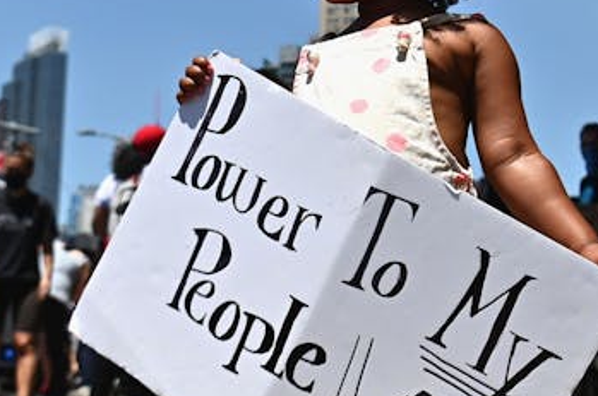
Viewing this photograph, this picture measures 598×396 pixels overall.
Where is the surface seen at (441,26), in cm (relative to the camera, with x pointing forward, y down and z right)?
(191, -29, 24)

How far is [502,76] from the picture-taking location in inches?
73.8

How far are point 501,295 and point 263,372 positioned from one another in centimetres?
36

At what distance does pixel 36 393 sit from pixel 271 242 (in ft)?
33.1

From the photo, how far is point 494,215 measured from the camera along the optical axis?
1.55m

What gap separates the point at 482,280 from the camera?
5.11 ft

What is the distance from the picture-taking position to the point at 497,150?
1845 mm

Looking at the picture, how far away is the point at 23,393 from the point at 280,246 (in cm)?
686

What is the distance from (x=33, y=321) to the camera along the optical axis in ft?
25.8

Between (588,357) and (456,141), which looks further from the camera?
(456,141)

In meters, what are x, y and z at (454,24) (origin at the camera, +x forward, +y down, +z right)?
(1.91, -0.30, 0.27)

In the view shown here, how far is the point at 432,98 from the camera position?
186 centimetres

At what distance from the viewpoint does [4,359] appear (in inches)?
503

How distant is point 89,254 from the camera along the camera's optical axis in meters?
8.36

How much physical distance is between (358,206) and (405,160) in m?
0.10

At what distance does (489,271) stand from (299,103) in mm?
395

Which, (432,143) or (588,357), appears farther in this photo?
(432,143)

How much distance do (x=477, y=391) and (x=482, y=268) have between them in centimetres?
17

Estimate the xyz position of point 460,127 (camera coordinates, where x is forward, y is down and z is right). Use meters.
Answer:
(1.89, -0.12, 0.27)

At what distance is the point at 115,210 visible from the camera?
547 cm
